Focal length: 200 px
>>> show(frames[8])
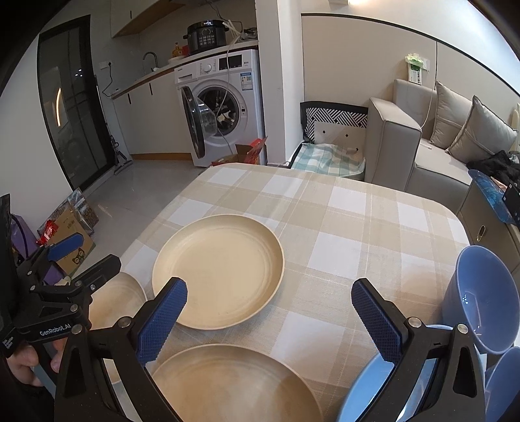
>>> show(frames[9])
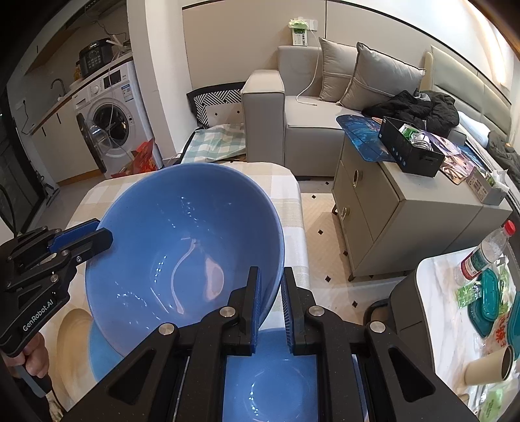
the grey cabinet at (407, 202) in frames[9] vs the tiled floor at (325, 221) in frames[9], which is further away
The tiled floor.
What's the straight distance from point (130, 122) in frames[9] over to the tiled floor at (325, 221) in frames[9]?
131.2 cm.
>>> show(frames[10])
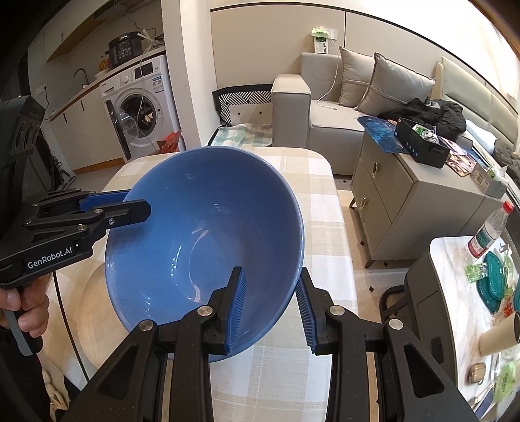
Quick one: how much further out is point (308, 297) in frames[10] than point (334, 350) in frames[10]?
2.9 cm.
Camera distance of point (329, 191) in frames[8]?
41.4 cm.
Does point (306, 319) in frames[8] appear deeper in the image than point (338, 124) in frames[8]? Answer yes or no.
No.
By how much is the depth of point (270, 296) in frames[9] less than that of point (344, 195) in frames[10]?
95.2 cm.
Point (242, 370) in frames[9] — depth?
17.5 cm.
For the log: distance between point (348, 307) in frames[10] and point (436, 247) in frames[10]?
38.4 cm.
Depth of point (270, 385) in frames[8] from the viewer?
16.2 cm.
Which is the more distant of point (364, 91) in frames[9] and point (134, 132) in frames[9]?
Point (134, 132) in frames[9].
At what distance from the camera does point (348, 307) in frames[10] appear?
25.5 cm.
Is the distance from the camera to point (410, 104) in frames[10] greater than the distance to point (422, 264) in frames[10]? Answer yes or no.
Yes.
